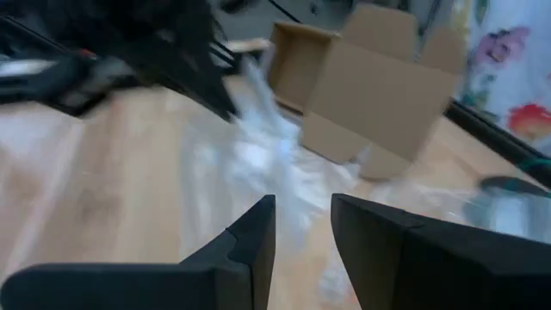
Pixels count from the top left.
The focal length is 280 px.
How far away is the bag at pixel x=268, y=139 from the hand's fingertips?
269 mm
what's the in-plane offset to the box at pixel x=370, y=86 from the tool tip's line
100 mm to the right / 18 mm up
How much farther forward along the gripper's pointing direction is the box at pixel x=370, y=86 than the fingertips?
242 mm
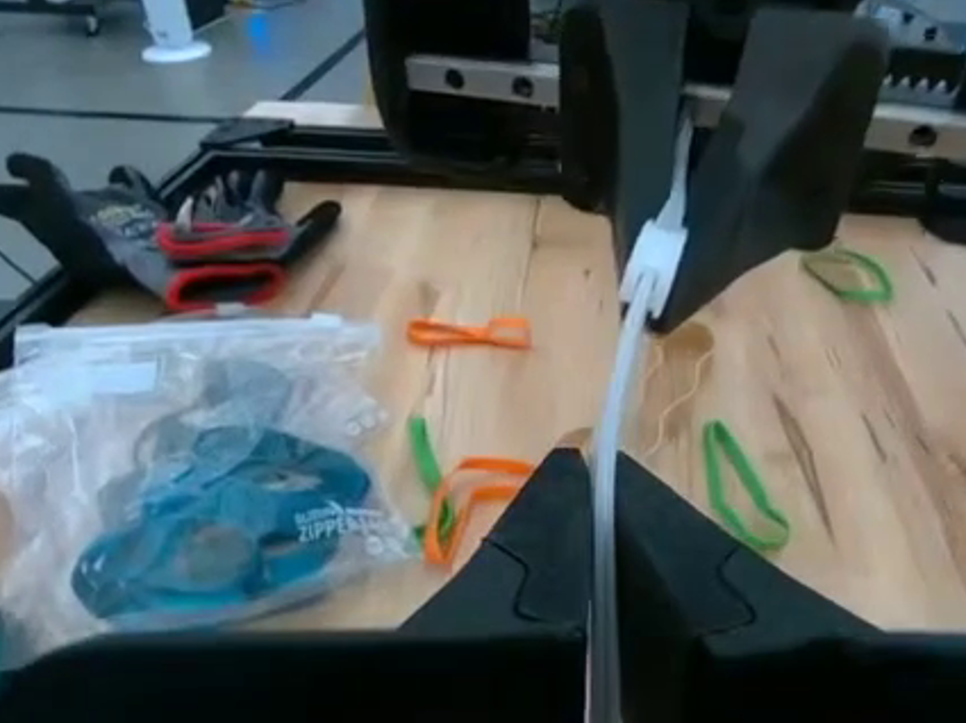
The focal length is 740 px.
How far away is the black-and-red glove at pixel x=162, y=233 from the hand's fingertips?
394 mm
